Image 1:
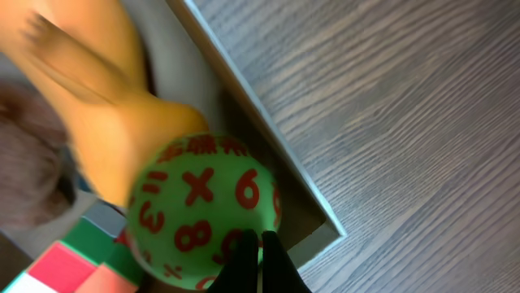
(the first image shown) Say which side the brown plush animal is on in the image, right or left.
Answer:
left
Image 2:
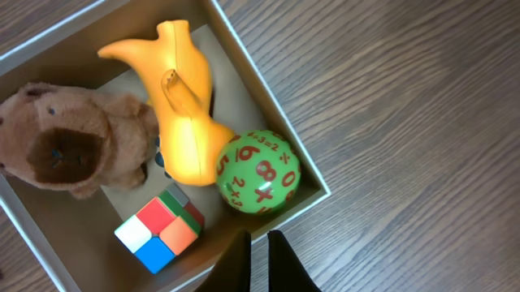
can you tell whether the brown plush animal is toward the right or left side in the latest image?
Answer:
left
